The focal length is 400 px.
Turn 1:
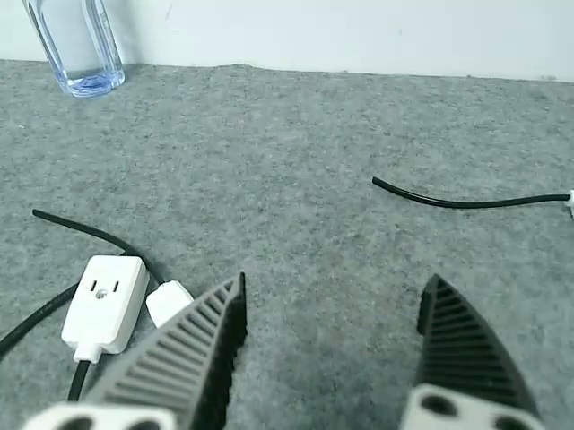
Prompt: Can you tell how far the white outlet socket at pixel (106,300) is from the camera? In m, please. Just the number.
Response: 0.210

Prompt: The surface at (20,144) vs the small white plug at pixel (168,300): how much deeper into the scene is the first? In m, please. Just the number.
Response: 0.134

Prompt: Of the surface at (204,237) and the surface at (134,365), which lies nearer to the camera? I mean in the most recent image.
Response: surface at (134,365)

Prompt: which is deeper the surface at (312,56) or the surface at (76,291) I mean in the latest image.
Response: surface at (312,56)

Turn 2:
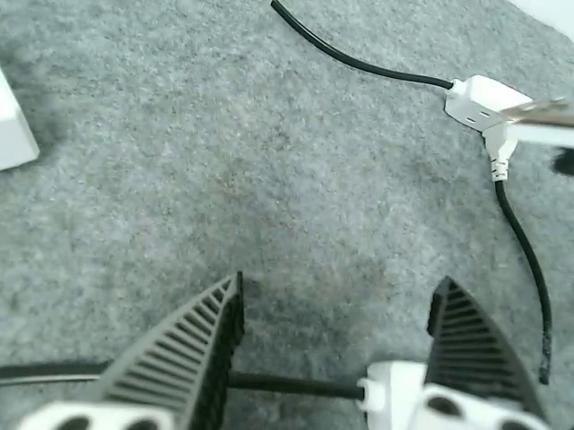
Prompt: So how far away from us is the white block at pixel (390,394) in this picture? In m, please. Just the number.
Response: 0.160

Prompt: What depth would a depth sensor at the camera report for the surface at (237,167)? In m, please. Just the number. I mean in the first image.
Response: 0.313

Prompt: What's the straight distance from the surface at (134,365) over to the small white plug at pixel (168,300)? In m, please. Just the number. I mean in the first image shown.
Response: 0.116

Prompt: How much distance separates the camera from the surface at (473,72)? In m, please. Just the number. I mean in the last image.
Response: 0.314

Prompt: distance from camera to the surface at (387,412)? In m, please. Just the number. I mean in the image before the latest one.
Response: 0.190

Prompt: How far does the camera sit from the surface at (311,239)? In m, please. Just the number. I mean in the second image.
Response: 0.193

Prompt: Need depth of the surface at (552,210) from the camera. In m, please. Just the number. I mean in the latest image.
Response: 0.290

